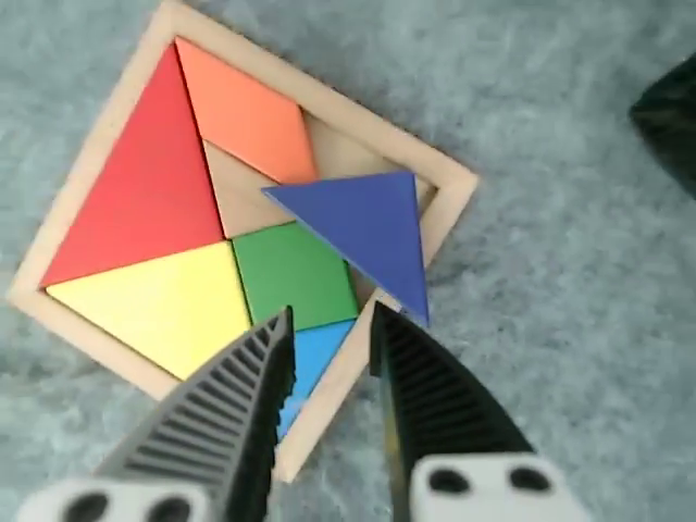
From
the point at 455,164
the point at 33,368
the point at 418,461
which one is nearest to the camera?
the point at 418,461

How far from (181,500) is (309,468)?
112mm

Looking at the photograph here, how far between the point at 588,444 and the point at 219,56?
0.590ft

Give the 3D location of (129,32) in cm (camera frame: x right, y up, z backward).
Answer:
(-7.8, 8.3, -17.8)

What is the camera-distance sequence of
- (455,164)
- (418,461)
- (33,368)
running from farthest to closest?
1. (33,368)
2. (455,164)
3. (418,461)

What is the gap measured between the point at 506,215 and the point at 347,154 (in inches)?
2.26

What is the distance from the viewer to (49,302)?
0.18 metres

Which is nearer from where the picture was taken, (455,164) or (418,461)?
(418,461)

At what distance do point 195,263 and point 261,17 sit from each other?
89mm

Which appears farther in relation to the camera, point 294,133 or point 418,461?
point 294,133

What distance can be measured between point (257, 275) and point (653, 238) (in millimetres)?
131

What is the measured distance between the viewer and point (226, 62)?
16.7cm

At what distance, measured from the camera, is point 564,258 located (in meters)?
0.16

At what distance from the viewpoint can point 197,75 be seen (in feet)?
0.55

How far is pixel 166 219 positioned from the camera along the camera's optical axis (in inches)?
6.69

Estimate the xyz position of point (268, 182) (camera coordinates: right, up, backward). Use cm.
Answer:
(-2.6, 2.7, -16.6)

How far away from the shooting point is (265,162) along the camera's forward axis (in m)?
0.17

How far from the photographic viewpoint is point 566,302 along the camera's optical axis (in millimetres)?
164

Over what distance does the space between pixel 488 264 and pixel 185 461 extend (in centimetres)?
11.8

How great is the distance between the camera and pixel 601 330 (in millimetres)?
163

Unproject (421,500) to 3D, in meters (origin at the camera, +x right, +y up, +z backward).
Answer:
(0.011, -0.034, -0.071)

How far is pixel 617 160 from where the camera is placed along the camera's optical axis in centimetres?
16.1
